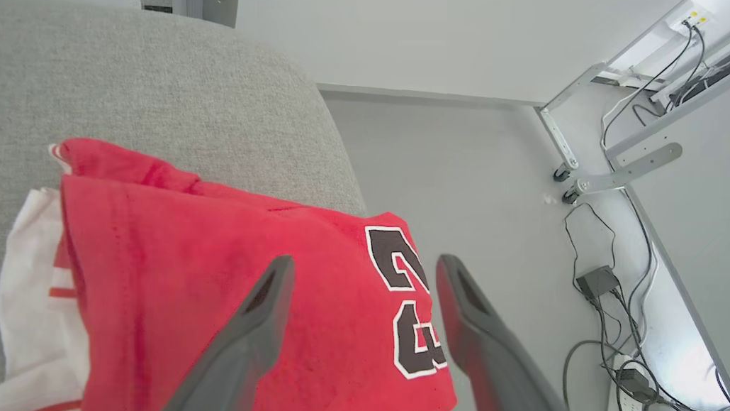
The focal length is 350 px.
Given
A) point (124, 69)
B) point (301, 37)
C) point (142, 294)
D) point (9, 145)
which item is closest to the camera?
point (142, 294)

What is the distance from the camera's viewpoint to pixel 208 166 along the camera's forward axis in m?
0.240

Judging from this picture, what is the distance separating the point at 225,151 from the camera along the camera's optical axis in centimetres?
25.4

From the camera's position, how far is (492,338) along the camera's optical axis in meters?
0.073

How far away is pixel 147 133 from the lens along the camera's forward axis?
0.234 m

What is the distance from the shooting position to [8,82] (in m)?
0.209

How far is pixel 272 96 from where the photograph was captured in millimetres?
307

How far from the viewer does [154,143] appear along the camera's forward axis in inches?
9.13

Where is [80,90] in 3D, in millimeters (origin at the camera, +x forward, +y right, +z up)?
(228, -193, 78)

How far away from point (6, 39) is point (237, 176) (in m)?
0.184

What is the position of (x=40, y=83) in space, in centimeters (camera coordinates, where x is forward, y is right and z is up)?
(21.8, -21.4, 8.0)

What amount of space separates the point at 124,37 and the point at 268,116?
4.97 inches

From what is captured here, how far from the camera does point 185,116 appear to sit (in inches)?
10.02

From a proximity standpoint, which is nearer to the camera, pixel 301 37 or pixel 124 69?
pixel 124 69

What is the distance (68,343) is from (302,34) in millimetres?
594

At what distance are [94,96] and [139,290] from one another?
16.7 centimetres

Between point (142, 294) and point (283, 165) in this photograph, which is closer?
point (142, 294)
